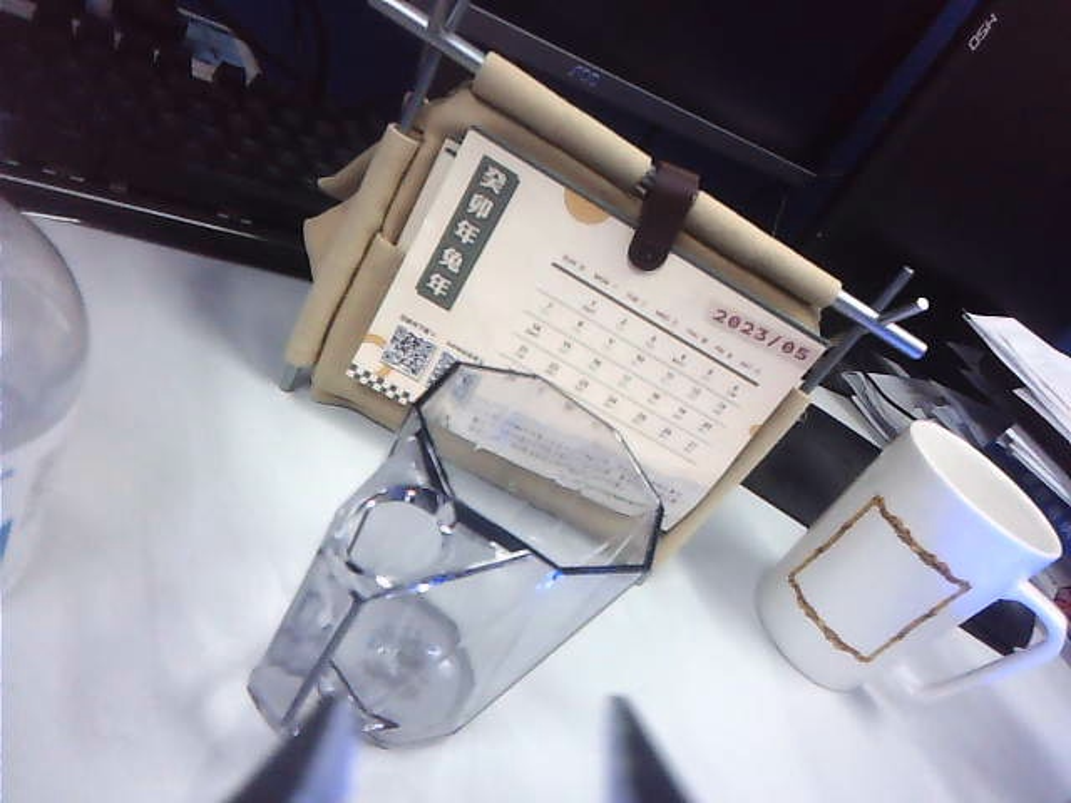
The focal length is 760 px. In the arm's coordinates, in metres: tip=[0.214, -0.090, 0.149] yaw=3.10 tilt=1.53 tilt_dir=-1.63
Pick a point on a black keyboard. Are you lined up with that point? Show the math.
Black keyboard: pixel (149, 149)
Spot straight below the gripper: below the image
Error right in the image ≈ -0.162 m
Error up in the image ≈ 0.309 m
Image right, in the arm's axes = (cos(yaw), sin(yaw)) = (cos(3.10), sin(3.10)) = (-0.999, 0.042)
Image up, in the arm's axes = (-sin(yaw), cos(yaw)) = (-0.042, -0.999)
Move = error right × image right + error up × image up = -0.162 × (-0.999, 0.042) + 0.309 × (-0.042, -0.999) = (0.149, -0.315) m
New position = tip + move = (0.214, -0.090) + (0.149, -0.315) = (0.363, -0.405) m
Distance to move = √(0.149² + (-0.315)²) = 0.348 m
Lined up (within 0.02 m)? 0.348 ≥ 0.02, so no
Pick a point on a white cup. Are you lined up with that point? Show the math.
White cup: pixel (889, 571)
Spot straight below the gripper: below the image
Error right in the image ≈ 0.220 m
Error up in the image ≈ 0.198 m
Image right, in the arm's axes = (cos(yaw), sin(yaw)) = (cos(3.10), sin(3.10)) = (-0.999, 0.042)
Image up, in the arm's axes = (-sin(yaw), cos(yaw)) = (-0.042, -0.999)
Move = error right × image right + error up × image up = 0.220 × (-0.999, 0.042) + 0.198 × (-0.042, -0.999) = (-0.228, -0.189) m
New position = tip + move = (0.214, -0.090) + (-0.228, -0.189) = (-0.014, -0.279) m
Distance to move = √((-0.228)² + (-0.189)²) = 0.296 m
Lined up (within 0.02 m)? 0.296 ≥ 0.02, so no
